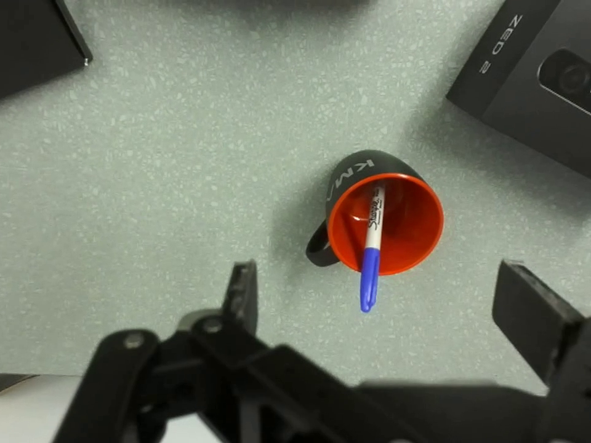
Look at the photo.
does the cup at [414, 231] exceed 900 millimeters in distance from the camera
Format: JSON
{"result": false}
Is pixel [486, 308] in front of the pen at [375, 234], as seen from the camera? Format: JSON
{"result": false}
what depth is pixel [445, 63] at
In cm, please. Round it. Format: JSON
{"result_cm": 38}
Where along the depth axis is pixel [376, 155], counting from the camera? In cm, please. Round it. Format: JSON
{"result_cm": 38}
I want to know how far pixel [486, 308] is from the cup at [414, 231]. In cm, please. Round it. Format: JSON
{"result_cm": 17}
